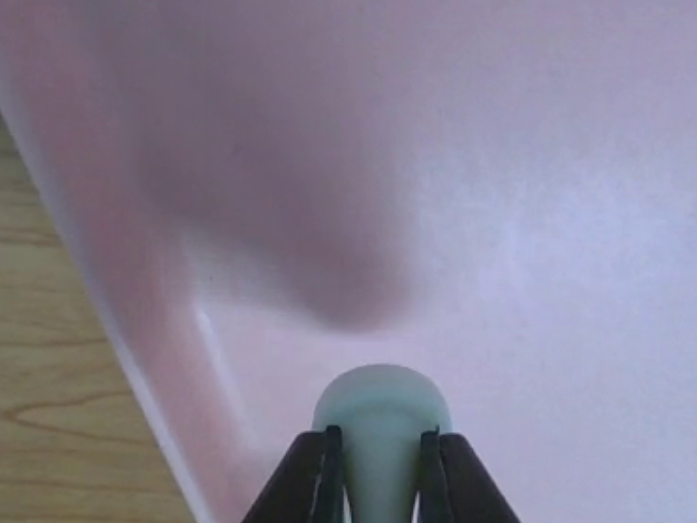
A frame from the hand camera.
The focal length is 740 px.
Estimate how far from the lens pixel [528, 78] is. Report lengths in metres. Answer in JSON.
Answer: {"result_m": 0.094}
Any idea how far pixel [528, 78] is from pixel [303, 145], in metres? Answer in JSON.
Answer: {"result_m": 0.031}
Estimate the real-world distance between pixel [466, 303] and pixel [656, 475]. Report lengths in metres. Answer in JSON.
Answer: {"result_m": 0.061}
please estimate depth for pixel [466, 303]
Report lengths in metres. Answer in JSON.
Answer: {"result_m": 0.115}
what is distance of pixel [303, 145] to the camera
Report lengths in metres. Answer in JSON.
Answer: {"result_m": 0.097}
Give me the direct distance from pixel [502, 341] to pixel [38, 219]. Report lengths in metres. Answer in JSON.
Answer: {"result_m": 0.073}
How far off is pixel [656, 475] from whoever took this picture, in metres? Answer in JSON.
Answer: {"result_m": 0.143}
